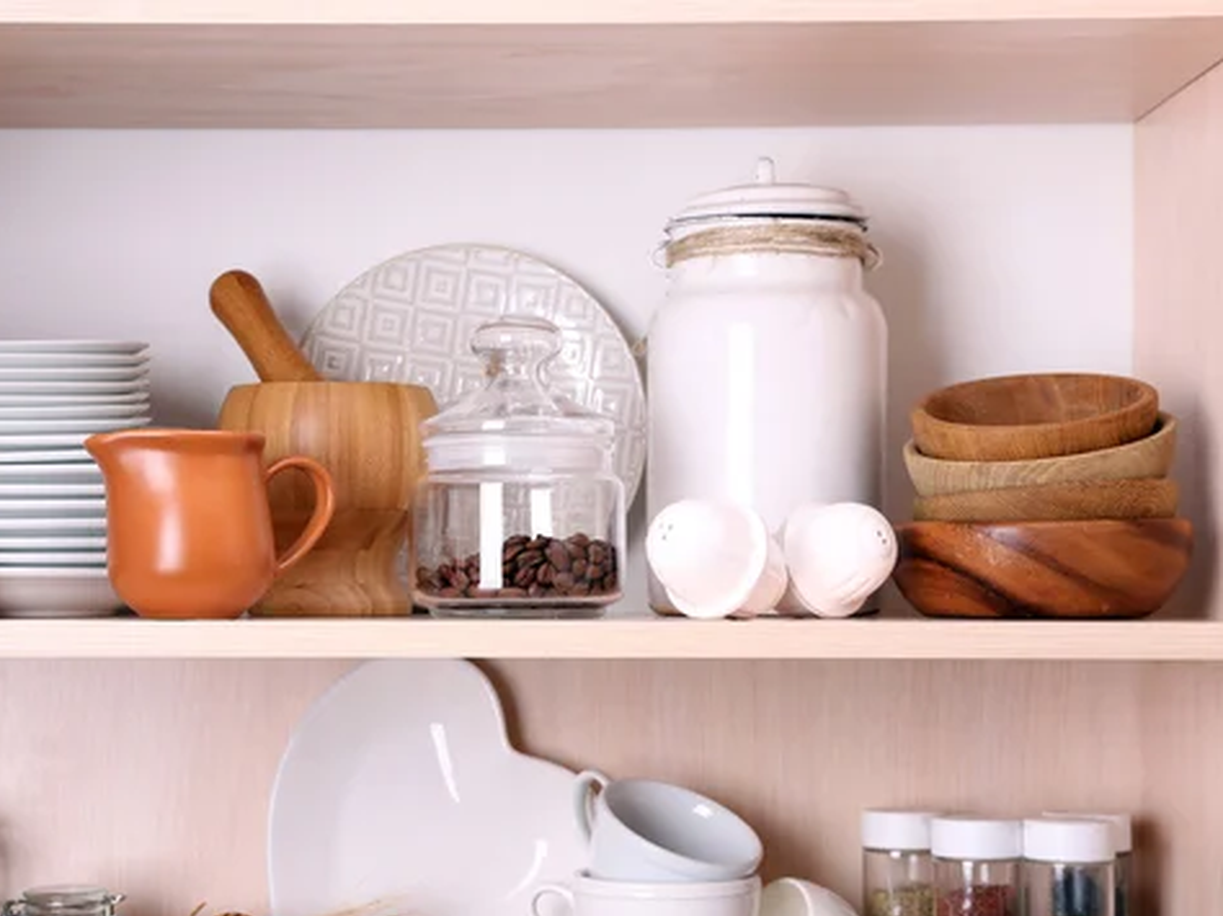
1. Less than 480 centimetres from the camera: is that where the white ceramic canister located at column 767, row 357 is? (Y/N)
Y
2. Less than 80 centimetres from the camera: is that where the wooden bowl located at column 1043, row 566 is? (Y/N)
N
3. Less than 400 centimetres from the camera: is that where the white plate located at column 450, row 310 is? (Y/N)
Y
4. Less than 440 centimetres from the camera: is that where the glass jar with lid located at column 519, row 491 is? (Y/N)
Y
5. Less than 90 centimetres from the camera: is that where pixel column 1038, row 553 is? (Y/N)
N
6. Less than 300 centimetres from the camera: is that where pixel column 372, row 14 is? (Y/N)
Y
